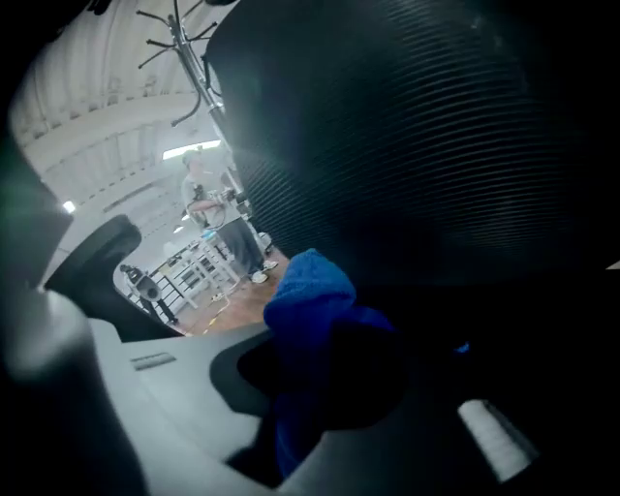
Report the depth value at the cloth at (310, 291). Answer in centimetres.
Estimated at 7.8 cm.
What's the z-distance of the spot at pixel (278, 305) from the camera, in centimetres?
About 7.6 cm from the camera.
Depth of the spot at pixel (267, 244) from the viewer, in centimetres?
234.8 cm, roughly.
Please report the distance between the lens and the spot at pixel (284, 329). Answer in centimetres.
It's about 7.5 cm away.
